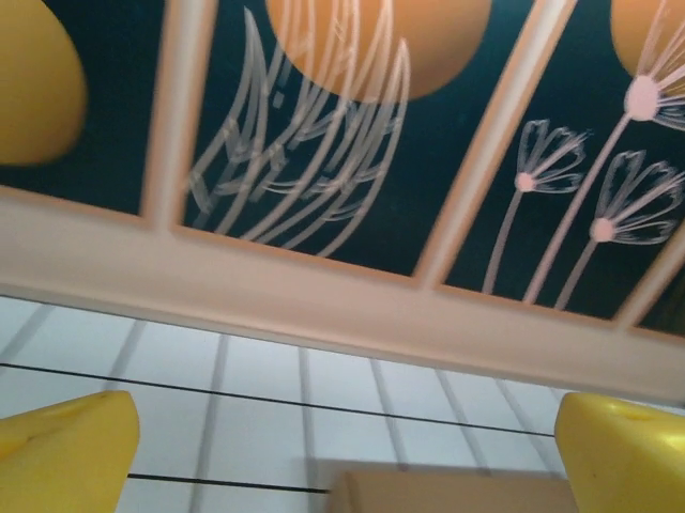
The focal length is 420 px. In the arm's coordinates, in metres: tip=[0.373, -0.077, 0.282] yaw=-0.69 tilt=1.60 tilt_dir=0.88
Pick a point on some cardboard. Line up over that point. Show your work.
Cardboard: pixel (360, 492)
Going straight down, the gripper lands: below the picture
Error right in the picture ≈ 0.082 m
Error up in the picture ≈ 0.156 m
Picture right, in the arm's axes = (cos(yaw), sin(yaw)) = (cos(-0.69), sin(-0.69)) = (0.771, -0.637)
Picture up, in the arm's axes = (-sin(yaw), cos(yaw)) = (0.637, 0.771)
Move = error right × picture right + error up × picture up = 0.082 × (0.771, -0.637) + 0.156 × (0.637, 0.771) = (0.163, 0.068) m
Target = tip + move = (0.373, -0.077) + (0.163, 0.068) = (0.536, -0.009) m
Distance to move = √(0.163² + 0.068²) = 0.177 m
Lined up before the move (within 0.02 m)? 0.177 ≥ 0.02, so no
